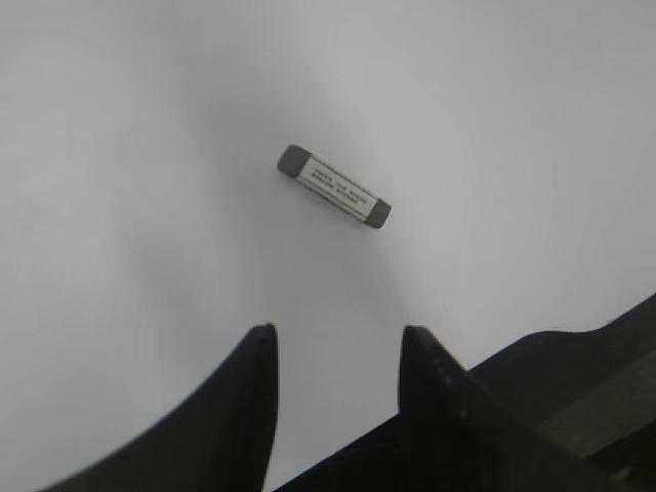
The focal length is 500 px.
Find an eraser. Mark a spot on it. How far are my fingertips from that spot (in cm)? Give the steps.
Where the fingertips would meet: at (338, 359), depth ≈ 12.0 cm
Eraser: at (297, 163), depth ≈ 26.5 cm
Forward = object depth - fingertip depth = 26.5 - 12.0 = 14.5 cm
Right of the fingertips ≈ -1.8 cm
Down from the fingertips ≈ -6.5 cm
Straight-line distance = √(forward² + right² + down²) = √(14.5² + (-1.8)² + (-6.5)²) = 16.0 cm
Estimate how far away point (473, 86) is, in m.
0.297
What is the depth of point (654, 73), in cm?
33.5
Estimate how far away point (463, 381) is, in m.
0.091
